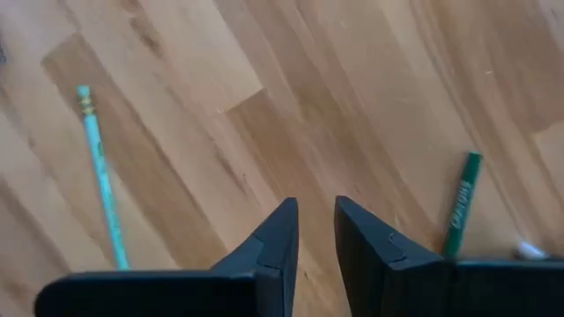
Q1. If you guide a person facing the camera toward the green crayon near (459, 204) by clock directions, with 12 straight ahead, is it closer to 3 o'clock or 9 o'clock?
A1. 9 o'clock

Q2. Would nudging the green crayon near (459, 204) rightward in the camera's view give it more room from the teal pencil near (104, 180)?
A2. yes

